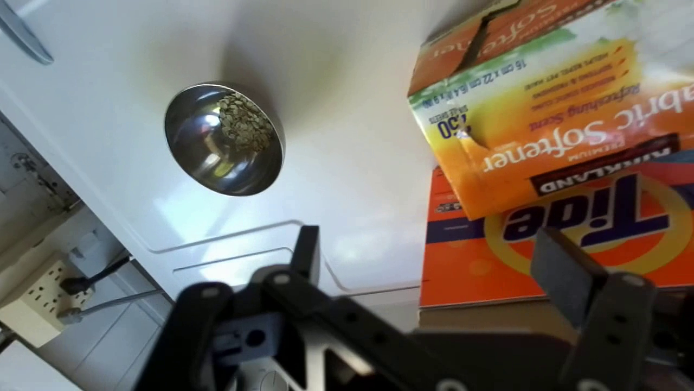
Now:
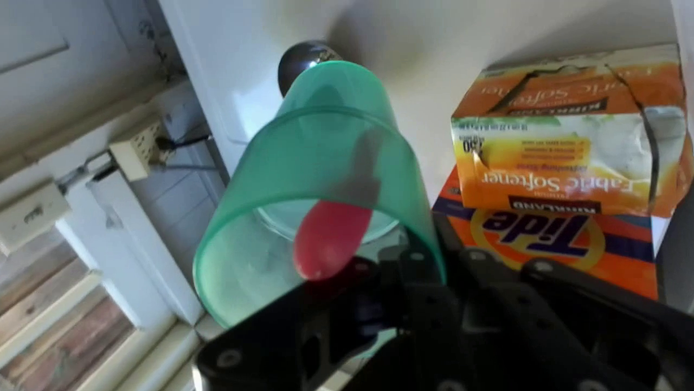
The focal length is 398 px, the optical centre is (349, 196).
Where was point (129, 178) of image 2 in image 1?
[34, 344]
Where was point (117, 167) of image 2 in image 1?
[13, 336]
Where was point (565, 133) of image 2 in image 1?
[588, 45]
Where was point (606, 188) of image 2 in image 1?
[678, 106]
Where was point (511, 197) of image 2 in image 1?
[534, 180]
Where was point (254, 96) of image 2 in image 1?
[161, 186]
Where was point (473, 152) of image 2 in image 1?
[457, 133]
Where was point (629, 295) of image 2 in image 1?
on the gripper
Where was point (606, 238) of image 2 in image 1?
[681, 192]
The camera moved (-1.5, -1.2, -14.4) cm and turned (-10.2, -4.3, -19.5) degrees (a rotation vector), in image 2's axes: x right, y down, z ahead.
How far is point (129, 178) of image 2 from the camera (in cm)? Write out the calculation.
Same point in image 1: (34, 344)
Lens distortion: small
Corrected for the turn = (34, 344) rotated by (10.2, 4.3, 19.5) degrees = (70, 165)
Shift in x = 70 - 129 = -59 px
Pixels from centre = 70 - 349 = -279 px
Depth = (focal length * move right - pixels from centre * move ahead) / shift = (398 * (-1.5) - (-279) * (-14.4)) / (-59) = (-597 - 4017.6) / (-59) = -4614.6 / (-59) = 78.2 cm
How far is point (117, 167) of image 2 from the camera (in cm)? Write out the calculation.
Same point in image 1: (13, 336)
Lens distortion: small
Corrected for the turn = (13, 336) rotated by (10.2, 4.3, 19.5) degrees = (53, 152)
Shift in x = 53 - 117 = -64 px
Pixels from centre = 53 - 349 = -296 px
Depth = (focal length * move right - pixels from centre * move ahead) / shift = (398 * (-1.5) - (-296) * (-14.4)) / (-64) = (-597 - 4262.4) / (-64) = -4859.4 / (-64) = 75.9 cm
